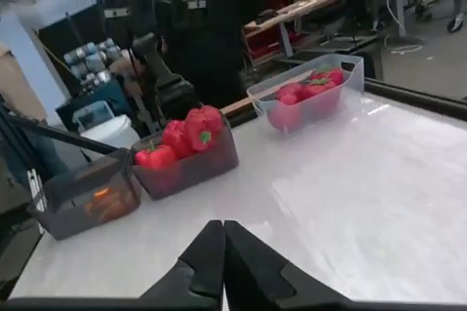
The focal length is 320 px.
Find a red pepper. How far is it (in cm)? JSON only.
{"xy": [175, 139], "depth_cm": 57.1}
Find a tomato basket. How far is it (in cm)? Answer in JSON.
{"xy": [286, 118], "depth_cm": 57.9}
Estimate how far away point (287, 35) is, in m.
3.428
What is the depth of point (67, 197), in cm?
70.4
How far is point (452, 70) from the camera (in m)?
2.406
